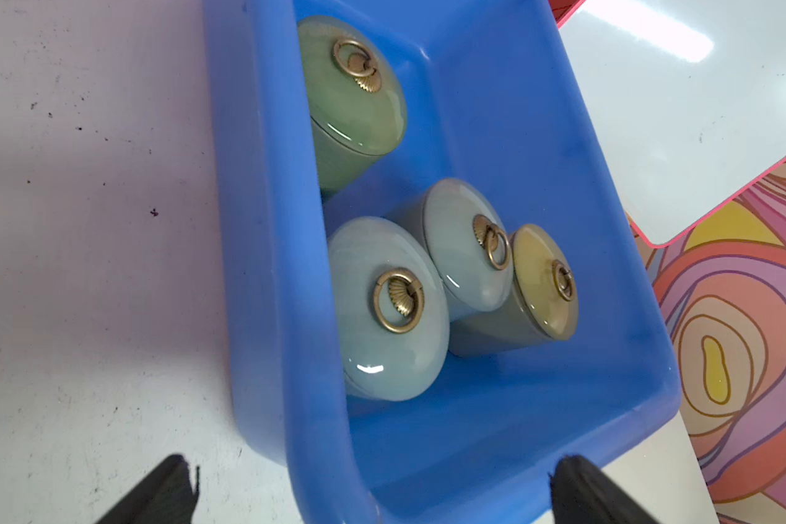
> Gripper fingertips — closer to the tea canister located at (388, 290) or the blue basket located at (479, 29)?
tea canister
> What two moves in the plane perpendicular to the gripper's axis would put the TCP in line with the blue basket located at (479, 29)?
right 4.3 inches, up 3.1 inches
